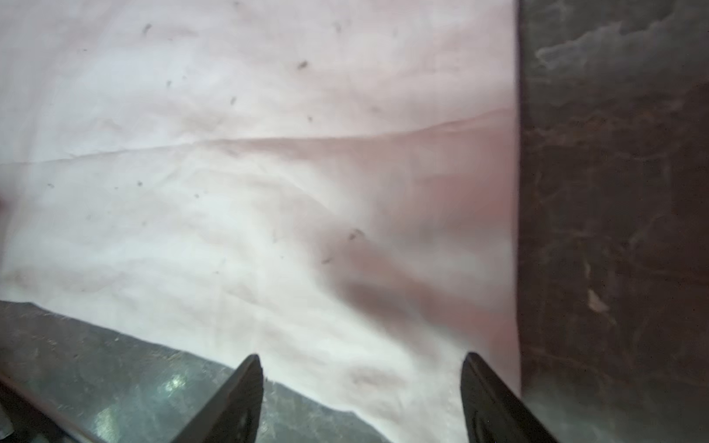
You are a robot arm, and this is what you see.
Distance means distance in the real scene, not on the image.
direct distance the point at (265,129)–the point at (510,317): 4.5 inches.
the point at (510,317) distance from lens: 4.1 inches.
the point at (638,401)-the point at (231,36) closer to camera: The point at (638,401).
the point at (231,36) to the point at (638,401) dist: 7.5 inches.
